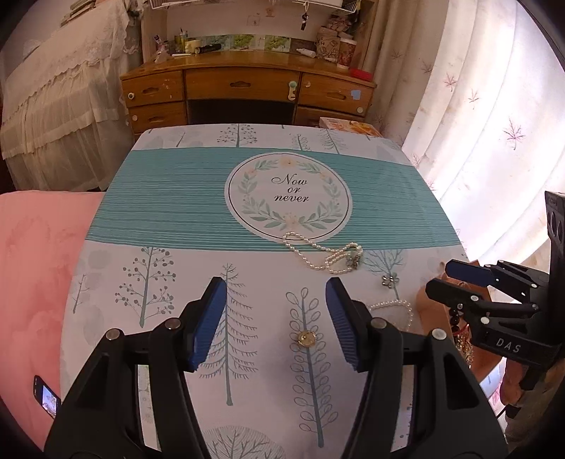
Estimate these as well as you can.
From this vantage point, how far off is the surface at (420, 318) in cm? Answer in a sentence.
Answer:
The picture puts the surface at (420, 318) at a depth of 22.5 cm.
Determine whether the small gold round charm located at (305, 339) is located at a distance greater than 10 cm from the camera.
Answer:
Yes.
distance from camera to the surface at (247, 208) in cm? Tell me briefly.
Answer:
The depth at the surface at (247, 208) is 31.1 cm.
Does the surface at (176, 169) lie beyond 20 cm of the camera?
Answer:
Yes.
How far from the camera would you say the surface at (426, 158) is in cm? Answer in a sentence.
Answer:
The surface at (426, 158) has a depth from the camera of 54.9 cm.
Which one is more distant from the lens: the surface at (161, 286) or the surface at (177, 350)? Answer in a sentence.
Answer:
Of the surface at (161, 286) and the surface at (177, 350), the one with the larger depth is the surface at (161, 286).
